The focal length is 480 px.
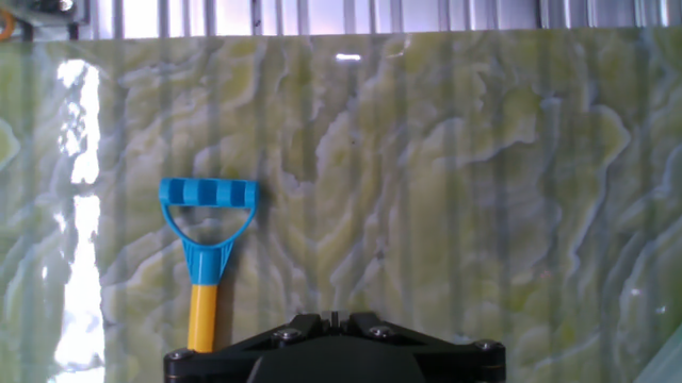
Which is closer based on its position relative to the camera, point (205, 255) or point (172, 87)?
point (205, 255)

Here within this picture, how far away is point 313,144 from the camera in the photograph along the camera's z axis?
40.4cm

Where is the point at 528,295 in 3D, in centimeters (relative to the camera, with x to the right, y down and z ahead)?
(15.0, 8.9, 39.5)

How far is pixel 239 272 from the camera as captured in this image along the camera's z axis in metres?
0.401

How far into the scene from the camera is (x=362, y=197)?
40.2 cm

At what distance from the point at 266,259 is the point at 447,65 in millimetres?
221

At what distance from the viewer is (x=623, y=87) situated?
399 mm

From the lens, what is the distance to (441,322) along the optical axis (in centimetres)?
39.6

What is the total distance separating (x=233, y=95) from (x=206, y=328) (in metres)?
0.192

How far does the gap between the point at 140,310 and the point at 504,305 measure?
0.301 m

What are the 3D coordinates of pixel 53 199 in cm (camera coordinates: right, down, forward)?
(-24.5, 1.1, 40.8)

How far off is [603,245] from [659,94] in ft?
0.438

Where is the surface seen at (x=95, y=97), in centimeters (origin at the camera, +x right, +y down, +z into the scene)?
(-21.1, -7.6, 41.0)

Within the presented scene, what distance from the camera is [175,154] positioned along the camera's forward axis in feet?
1.334

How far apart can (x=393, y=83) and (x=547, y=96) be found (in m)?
0.127

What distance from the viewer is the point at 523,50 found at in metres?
0.403

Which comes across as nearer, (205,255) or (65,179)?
(205,255)

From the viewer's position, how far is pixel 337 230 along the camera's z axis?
401 mm

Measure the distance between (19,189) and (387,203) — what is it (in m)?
0.311

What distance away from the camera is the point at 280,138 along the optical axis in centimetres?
40.5
